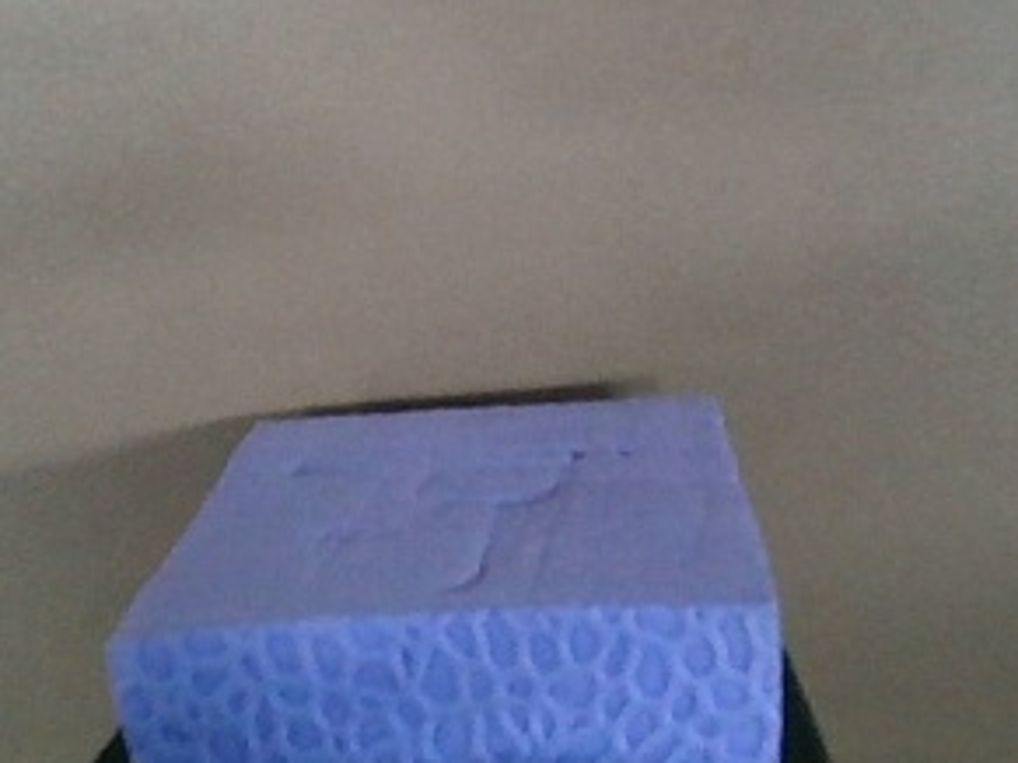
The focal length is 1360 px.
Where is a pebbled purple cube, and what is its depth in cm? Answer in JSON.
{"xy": [446, 673], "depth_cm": 12.6}
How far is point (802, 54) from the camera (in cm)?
17.9
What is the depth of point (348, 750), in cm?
12.8
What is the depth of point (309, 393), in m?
0.182
